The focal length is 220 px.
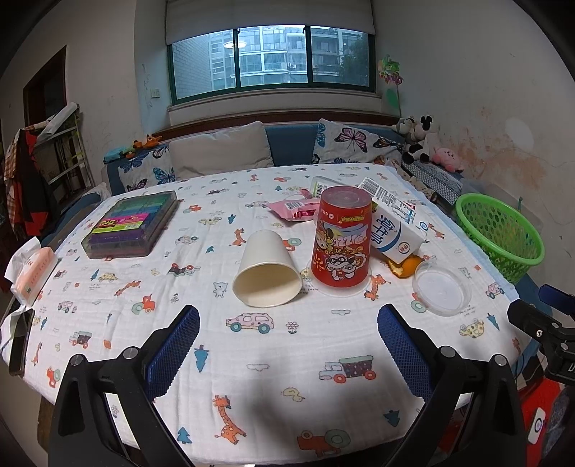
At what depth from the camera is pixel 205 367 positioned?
7.59 inches

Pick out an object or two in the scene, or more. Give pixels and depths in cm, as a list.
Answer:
- milk carton [394, 225]: 24.3 cm
- marker case [131, 225]: 35.7 cm

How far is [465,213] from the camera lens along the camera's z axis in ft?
1.407

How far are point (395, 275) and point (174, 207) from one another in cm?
48.5

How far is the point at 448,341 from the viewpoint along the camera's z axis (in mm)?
190

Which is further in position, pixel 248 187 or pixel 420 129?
pixel 420 129

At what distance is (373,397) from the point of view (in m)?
0.159

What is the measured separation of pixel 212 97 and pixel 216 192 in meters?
1.668

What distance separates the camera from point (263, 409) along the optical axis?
159 millimetres

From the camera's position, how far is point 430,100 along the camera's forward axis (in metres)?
1.066

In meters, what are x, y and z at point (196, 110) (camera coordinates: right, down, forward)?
(-0.823, -1.222, 1.631)

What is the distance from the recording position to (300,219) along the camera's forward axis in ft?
1.291

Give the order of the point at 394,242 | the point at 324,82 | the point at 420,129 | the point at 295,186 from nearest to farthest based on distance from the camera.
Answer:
the point at 394,242
the point at 295,186
the point at 420,129
the point at 324,82

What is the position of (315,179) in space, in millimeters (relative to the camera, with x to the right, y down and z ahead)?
(60, -133, 439)

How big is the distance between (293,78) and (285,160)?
3.685 ft

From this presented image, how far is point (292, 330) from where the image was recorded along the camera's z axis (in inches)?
9.02

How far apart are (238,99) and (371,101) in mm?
1260

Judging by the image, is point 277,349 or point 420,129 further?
point 420,129
